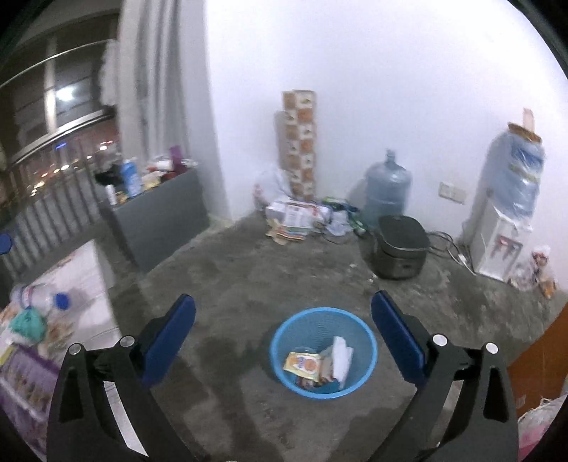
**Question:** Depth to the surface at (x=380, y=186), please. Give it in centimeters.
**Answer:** Depth: 106.3 cm.

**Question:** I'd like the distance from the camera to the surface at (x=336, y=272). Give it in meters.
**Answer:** About 0.982 m from the camera.

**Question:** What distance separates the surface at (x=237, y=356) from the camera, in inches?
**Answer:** Depth: 26.2 in.

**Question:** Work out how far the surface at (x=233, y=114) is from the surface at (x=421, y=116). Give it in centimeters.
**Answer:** It comes to 108.5 cm.

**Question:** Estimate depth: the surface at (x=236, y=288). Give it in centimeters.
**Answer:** The camera is 94.3 cm from the surface at (x=236, y=288).

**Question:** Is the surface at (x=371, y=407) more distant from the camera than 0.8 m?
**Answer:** nope

